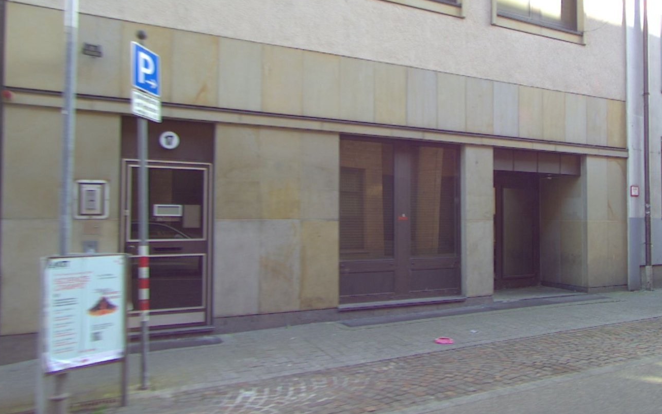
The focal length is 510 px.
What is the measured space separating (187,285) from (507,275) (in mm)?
6396

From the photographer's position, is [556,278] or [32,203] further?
[556,278]

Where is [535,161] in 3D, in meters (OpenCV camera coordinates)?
(3.94, -0.84, 9.53)

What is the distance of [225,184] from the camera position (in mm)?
7040

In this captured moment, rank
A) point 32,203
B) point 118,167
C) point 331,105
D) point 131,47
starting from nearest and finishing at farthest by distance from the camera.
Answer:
point 131,47 < point 32,203 < point 118,167 < point 331,105

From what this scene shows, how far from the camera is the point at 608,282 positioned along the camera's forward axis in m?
10.1

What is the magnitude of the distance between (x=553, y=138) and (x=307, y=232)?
5.30 m

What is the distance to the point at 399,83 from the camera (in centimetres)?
816

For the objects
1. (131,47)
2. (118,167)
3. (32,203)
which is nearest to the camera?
(131,47)

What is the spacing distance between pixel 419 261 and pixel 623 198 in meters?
5.15

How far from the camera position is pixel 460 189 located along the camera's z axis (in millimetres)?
8736

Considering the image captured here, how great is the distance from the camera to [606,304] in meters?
8.51

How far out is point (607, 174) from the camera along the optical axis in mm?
10148

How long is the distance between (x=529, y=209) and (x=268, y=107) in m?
6.51

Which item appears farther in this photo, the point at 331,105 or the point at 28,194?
the point at 331,105

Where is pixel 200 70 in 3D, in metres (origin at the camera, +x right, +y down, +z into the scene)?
(-1.75, -1.77, 6.95)

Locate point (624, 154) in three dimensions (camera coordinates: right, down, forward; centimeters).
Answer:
(621, -106, 1037)

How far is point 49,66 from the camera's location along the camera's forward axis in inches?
245

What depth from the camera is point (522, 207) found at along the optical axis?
11285 mm

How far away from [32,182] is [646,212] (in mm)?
11085

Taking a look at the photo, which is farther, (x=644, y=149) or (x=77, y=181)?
(x=644, y=149)

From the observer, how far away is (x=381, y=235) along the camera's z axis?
339 inches

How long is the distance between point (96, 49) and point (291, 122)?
2595 mm
